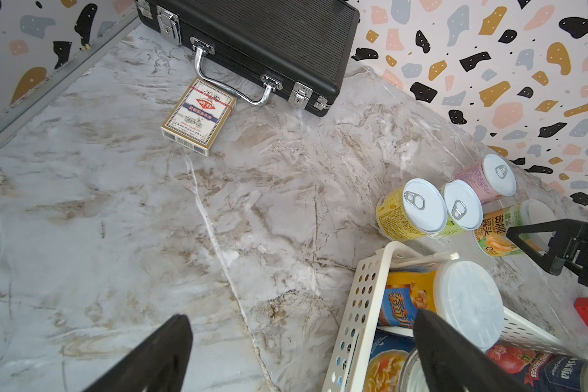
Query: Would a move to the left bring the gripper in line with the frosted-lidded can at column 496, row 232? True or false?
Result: false
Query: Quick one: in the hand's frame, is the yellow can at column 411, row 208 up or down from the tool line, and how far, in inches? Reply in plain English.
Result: The up/down move of the end effector in its own frame that lines it up with the yellow can at column 411, row 208 is 2.8 inches down.
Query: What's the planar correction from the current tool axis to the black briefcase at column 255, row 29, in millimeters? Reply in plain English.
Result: To center the black briefcase at column 255, row 29 on the tool axis, the gripper moves 66 millimeters left and 130 millimeters up.
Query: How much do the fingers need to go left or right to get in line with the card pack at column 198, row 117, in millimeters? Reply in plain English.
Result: The lateral shift required before the jaws line up with the card pack at column 198, row 117 is 134 millimeters left.
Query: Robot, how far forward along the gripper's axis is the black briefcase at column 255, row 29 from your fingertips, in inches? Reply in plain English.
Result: Along the gripper's pointing direction, the black briefcase at column 255, row 29 lies ahead of the fingertips by 12.6 inches.
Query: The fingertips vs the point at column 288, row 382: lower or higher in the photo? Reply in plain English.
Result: In the photo, the fingertips appear higher than the point at column 288, row 382.
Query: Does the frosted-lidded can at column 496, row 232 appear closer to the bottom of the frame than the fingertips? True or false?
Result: False.
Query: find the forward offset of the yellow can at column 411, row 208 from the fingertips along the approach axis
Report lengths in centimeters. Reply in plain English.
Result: To be level with the yellow can at column 411, row 208, the gripper must still advance 20.7 centimeters.
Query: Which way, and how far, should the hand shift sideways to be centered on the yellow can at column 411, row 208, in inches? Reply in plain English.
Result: With respect to the gripper tips, the lateral displacement of the yellow can at column 411, row 208 is 5.7 inches right.
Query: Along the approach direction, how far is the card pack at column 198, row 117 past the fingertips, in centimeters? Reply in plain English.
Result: Depth-wise, along the approach, the card pack at column 198, row 117 lies in front of the fingers by 24.5 centimeters.
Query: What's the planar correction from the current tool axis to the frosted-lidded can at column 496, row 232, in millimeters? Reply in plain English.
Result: The alignment correction needed for the frosted-lidded can at column 496, row 232 in the tool frame is 321 millimeters right and 141 millimeters down.
